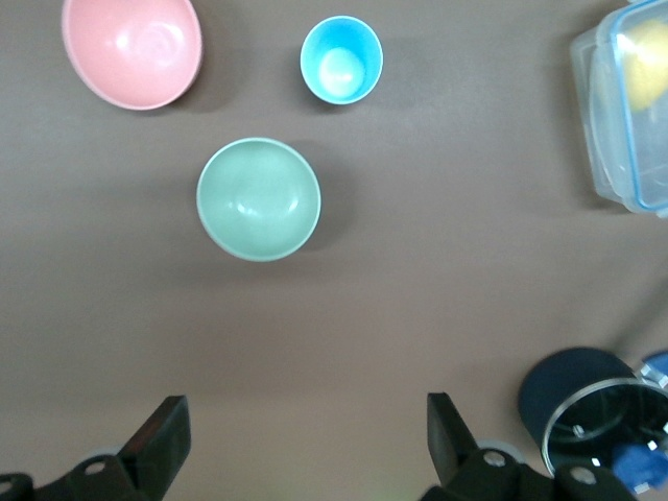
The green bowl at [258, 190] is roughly 137 millimeters across.
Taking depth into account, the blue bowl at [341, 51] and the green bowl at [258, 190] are 181 millimeters apart.
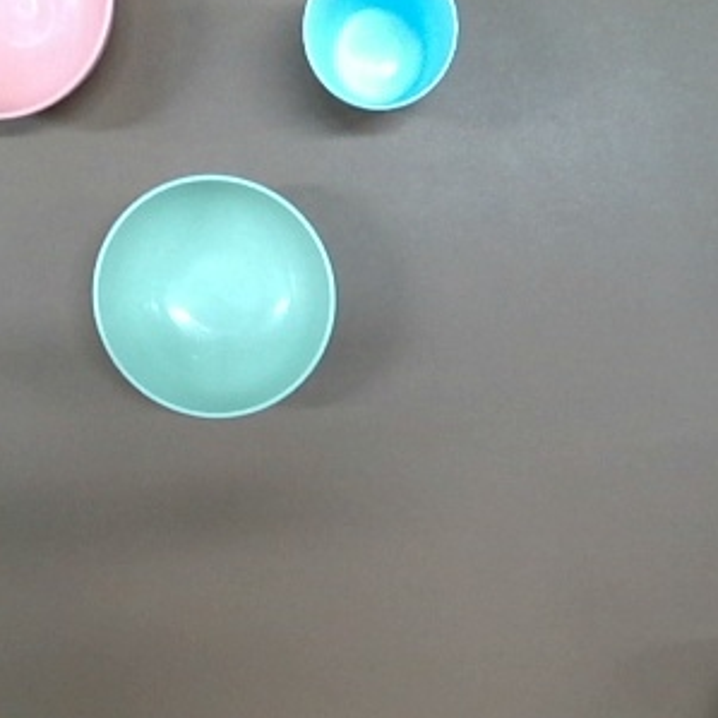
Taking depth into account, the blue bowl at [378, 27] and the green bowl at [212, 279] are 173 millimeters apart.
